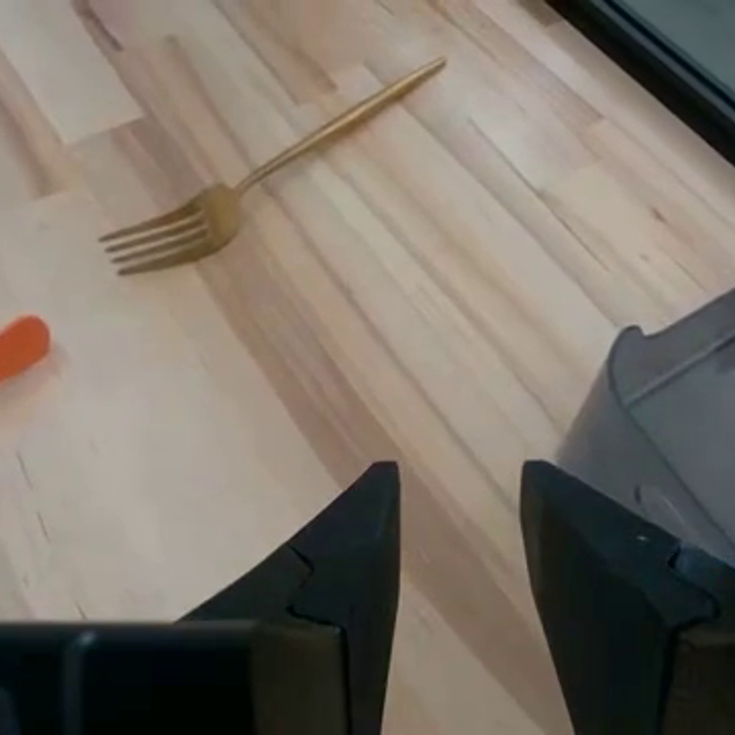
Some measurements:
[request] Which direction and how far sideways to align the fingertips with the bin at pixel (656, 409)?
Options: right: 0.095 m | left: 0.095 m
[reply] right: 0.095 m
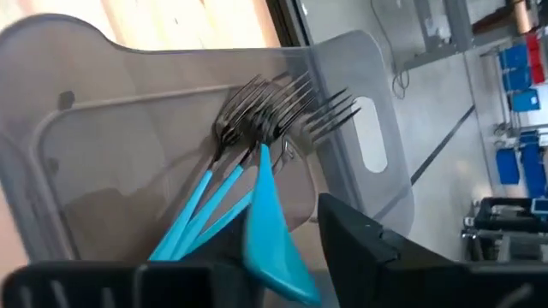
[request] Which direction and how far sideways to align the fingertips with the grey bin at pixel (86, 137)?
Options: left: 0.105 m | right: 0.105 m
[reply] left: 0.105 m
